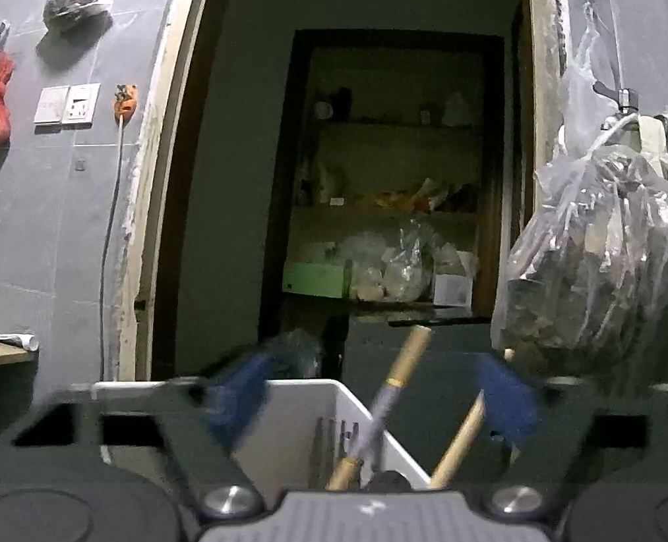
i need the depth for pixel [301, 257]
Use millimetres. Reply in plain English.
The estimated depth of pixel [301, 257] from the camera is 2011 millimetres.
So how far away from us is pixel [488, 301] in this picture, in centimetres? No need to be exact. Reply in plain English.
Pixel [488, 301] is at a depth of 181 centimetres.
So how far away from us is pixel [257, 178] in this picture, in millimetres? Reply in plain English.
Pixel [257, 178] has a depth from the camera of 1967 millimetres.
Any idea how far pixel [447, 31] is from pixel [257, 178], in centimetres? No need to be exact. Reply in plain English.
The straight-line distance between pixel [447, 31] and pixel [257, 178] is 103 centimetres.
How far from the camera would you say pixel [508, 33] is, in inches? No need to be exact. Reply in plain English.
In this image, the depth of pixel [508, 33] is roughly 71 inches.
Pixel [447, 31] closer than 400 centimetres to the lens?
yes
